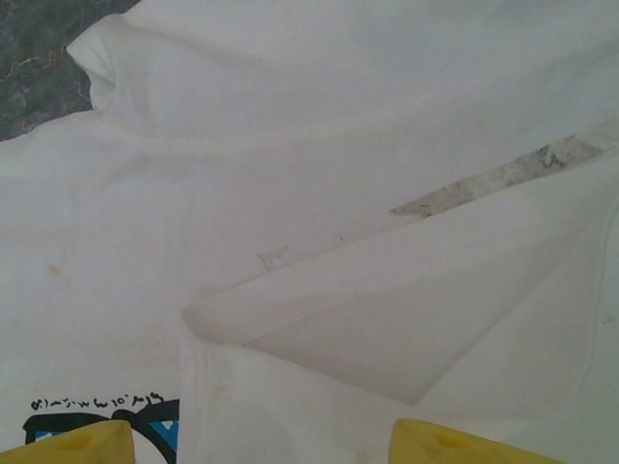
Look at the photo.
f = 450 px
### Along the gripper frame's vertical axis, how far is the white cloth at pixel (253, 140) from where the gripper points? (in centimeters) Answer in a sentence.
In the end effector's frame, the vertical correction needed to align with the white cloth at pixel (253, 140) is 3.9 cm up.

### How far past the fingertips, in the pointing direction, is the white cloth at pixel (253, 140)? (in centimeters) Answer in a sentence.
The remaining forward travel before the fingers are even with the white cloth at pixel (253, 140) is 12.7 cm.

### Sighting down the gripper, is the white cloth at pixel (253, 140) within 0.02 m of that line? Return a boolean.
false

